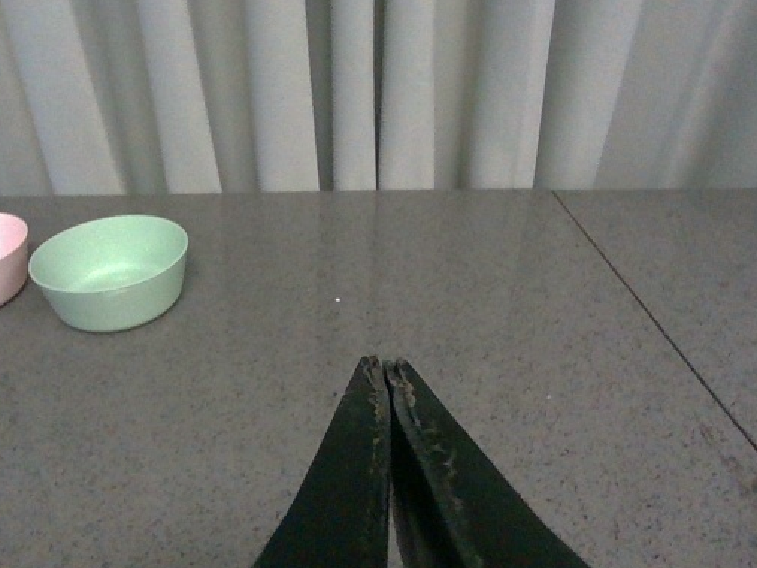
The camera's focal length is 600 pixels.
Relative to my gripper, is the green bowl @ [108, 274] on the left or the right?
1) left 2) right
1
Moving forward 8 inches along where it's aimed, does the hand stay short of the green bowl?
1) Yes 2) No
1
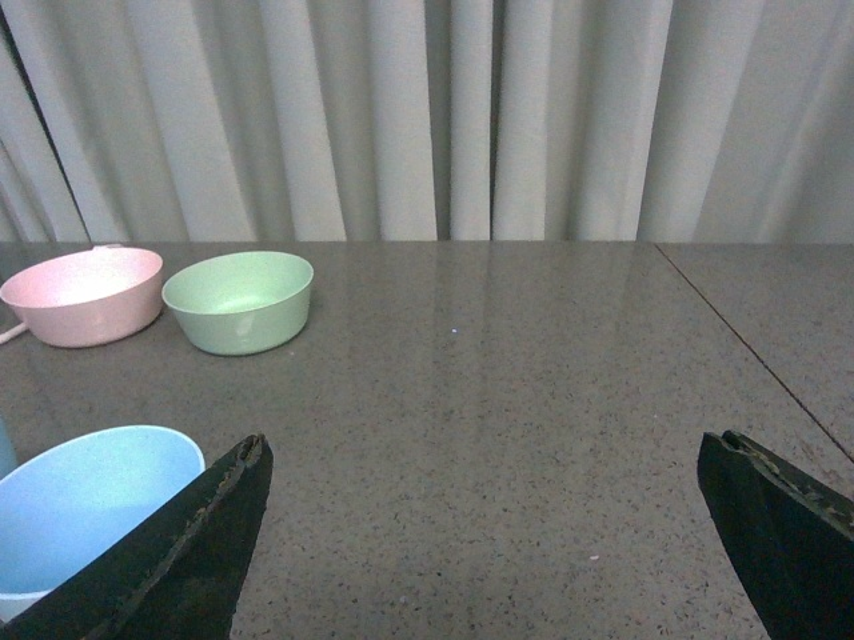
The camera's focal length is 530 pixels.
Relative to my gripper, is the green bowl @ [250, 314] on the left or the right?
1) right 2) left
2
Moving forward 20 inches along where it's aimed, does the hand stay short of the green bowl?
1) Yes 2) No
2
